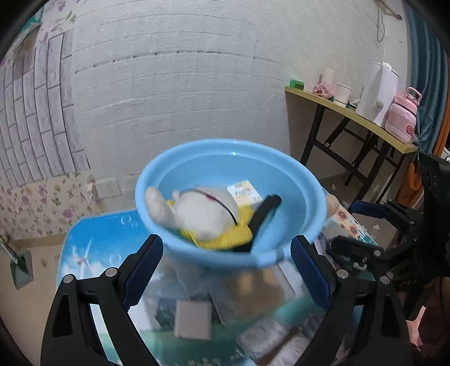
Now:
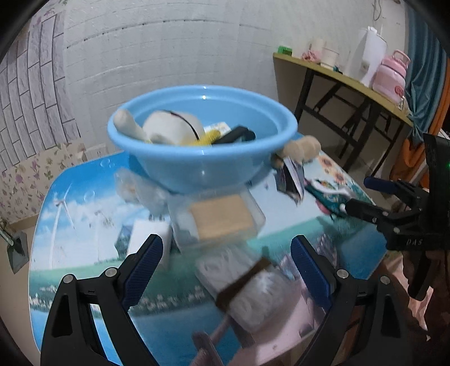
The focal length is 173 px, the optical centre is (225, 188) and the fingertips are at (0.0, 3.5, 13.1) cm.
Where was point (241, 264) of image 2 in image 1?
[275, 333]
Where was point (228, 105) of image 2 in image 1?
[251, 162]
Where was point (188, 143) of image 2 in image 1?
[228, 235]
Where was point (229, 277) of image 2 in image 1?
[266, 344]
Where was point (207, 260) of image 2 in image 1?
[247, 331]
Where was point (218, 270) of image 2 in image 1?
[257, 338]
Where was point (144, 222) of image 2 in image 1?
[187, 303]
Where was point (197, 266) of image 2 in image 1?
[239, 336]
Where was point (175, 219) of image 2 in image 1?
[214, 294]
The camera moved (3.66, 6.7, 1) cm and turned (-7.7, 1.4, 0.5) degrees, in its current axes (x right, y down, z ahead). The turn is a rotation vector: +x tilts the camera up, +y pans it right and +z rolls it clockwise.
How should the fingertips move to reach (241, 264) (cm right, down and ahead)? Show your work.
In image 1: (275, 333)
Lens distortion: too large to triangulate
Depth by eye ≈ 13.9 cm
Right of the camera ≈ 1.4 cm
Down from the camera ≈ 6.6 cm
From the fingertips = (right, down, depth) − fingertips = (1.4, 6.6, 13.9) − (0.0, 3.5, 13.1) = (1.4, 3.1, 0.8) cm
Would the fingertips close on that exact spot? no
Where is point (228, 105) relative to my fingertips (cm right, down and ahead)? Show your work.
In image 1: (251, 162)
Lens distortion: too large to triangulate
Depth by eye ≈ 30.4 cm
Right of the camera ≈ 0.4 cm
Down from the camera ≈ -15.9 cm
From the fingertips = (right, down, depth) − fingertips = (0.4, -15.9, 30.4) − (0.0, 3.5, 13.1) = (0.4, -19.4, 17.3) cm
Would the fingertips close on that exact spot? no
